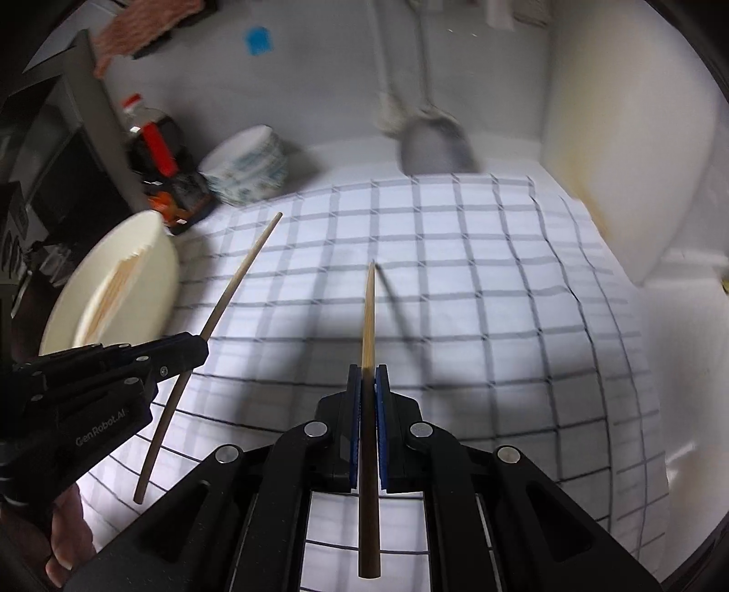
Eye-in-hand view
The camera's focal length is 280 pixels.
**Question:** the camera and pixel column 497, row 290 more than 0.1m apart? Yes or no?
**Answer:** Yes

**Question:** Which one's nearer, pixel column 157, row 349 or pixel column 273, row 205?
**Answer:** Pixel column 157, row 349

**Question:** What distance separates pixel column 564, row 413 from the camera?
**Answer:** About 0.153m

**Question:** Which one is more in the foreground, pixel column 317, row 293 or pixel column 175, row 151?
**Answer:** Pixel column 317, row 293

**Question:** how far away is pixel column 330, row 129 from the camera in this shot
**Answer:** About 0.359m

